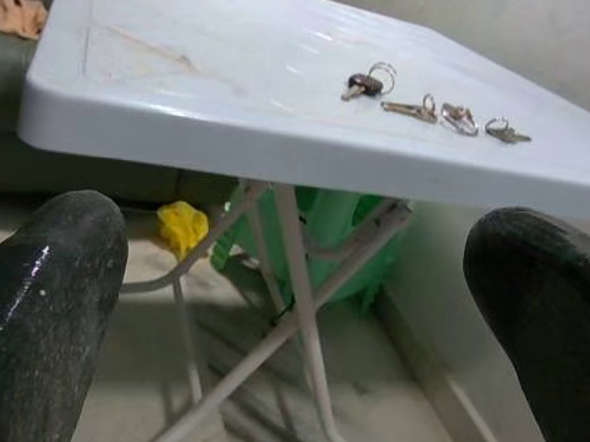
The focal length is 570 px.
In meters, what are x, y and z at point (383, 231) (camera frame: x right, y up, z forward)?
(0.123, -0.013, 0.789)

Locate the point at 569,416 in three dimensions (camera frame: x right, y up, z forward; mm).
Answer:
(37, -26, 80)

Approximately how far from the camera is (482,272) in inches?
3.96

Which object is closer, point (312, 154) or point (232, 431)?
point (312, 154)

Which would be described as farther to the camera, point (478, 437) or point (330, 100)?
point (478, 437)

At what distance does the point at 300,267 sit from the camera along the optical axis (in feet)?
2.436

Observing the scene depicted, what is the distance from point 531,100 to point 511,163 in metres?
0.349

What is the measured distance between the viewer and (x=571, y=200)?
510mm

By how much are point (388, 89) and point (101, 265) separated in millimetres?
538

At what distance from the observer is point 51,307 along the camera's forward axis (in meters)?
0.068

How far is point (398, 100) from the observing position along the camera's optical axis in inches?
22.08

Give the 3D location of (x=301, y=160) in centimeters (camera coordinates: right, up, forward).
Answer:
(0.5, 4.4, 40.1)

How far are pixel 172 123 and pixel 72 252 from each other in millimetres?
293

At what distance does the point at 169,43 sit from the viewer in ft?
1.590

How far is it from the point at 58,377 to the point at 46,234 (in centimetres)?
1.9

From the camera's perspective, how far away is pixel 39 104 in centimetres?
32.4

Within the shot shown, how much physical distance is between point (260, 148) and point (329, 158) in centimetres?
5.4

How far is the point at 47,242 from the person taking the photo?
7.4cm

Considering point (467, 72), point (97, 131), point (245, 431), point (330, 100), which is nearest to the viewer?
point (97, 131)

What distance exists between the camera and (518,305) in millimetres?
91

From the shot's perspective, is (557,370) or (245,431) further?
(245,431)

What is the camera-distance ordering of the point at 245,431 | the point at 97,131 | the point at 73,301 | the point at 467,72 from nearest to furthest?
the point at 73,301
the point at 97,131
the point at 467,72
the point at 245,431

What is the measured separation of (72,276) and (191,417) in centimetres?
86.1
